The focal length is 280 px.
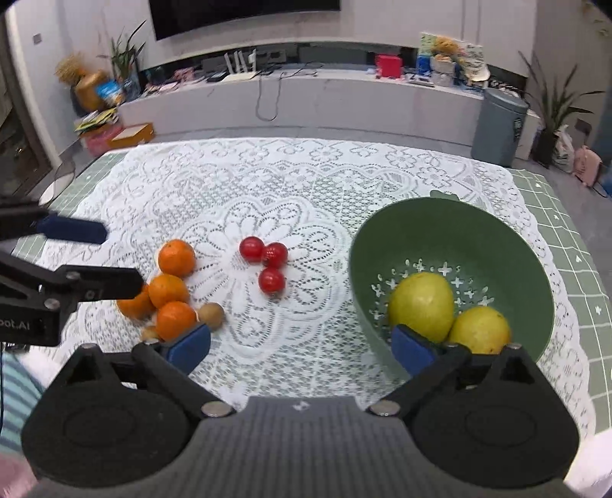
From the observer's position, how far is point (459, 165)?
1.534 feet

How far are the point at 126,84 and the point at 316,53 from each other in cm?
140.2

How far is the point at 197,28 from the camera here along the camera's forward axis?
126.8 centimetres

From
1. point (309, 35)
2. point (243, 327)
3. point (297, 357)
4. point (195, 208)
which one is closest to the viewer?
point (297, 357)

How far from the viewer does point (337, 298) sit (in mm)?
299

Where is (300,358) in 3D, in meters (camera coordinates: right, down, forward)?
(-0.002, 0.093, 0.258)

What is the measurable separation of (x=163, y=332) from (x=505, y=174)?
625 mm

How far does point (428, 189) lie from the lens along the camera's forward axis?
41.7 cm

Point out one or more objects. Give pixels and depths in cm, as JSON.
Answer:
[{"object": "desk", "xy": [306, 172], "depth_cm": 46.5}, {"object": "green bowl", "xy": [497, 230], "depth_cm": 24.9}]

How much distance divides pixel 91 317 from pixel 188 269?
0.16m

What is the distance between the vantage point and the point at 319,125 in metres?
1.52

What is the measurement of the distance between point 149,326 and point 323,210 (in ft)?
0.88

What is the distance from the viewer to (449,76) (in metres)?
1.21

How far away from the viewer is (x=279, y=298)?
30.5cm

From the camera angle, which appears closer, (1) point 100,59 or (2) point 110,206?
(2) point 110,206

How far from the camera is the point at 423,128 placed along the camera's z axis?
4.517 ft

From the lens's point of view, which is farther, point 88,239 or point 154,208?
point 154,208

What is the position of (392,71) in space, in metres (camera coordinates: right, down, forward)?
(0.496, -1.028, 1.275)
